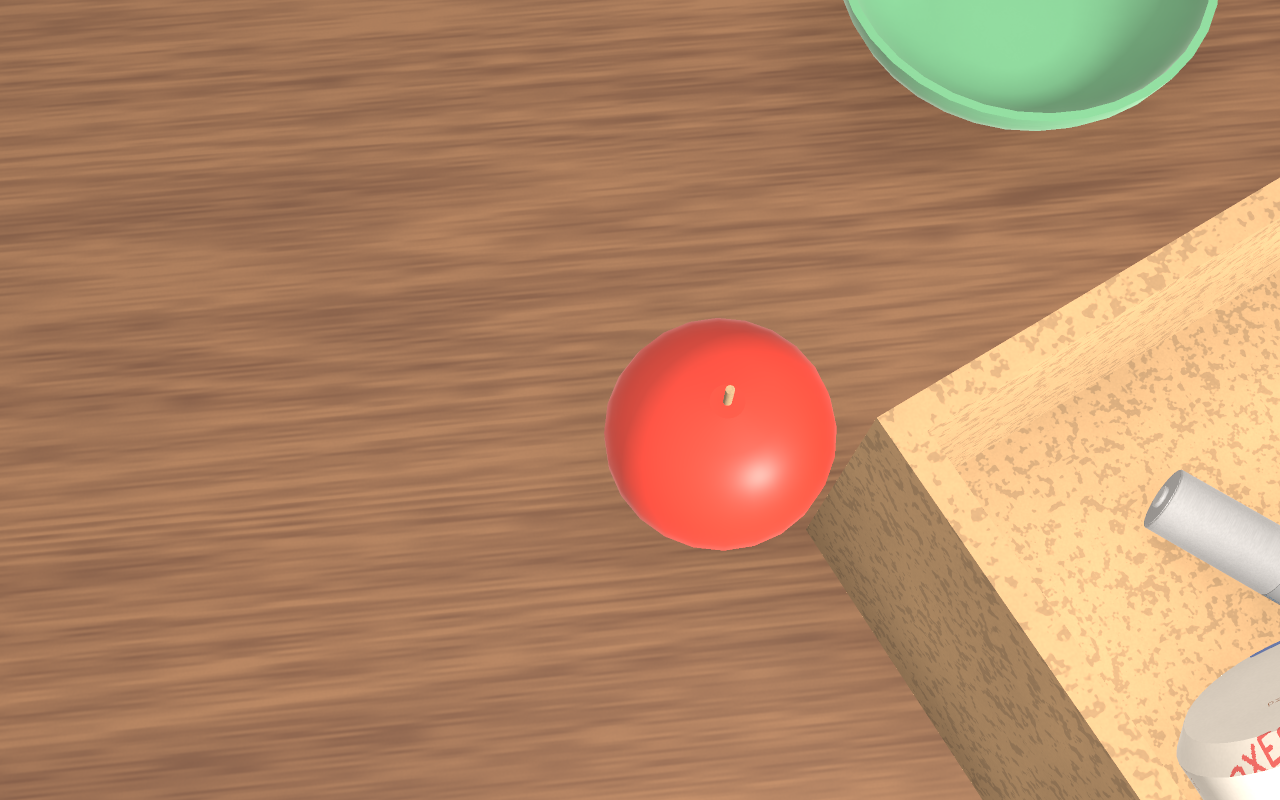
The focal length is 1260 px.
> How far does the point at <64, 203> lie from the point of view of this shot?
1) 204.1 cm 2) 93.9 cm 3) 43.2 cm
3
> Which one's nearer, the point at <162, 588> or the point at <971, 30>?
1) the point at <162, 588> 2) the point at <971, 30>
1
> From this vantage point, how far off is the point at <598, 430>?
1) 40.9 cm 2) 82.2 cm
1
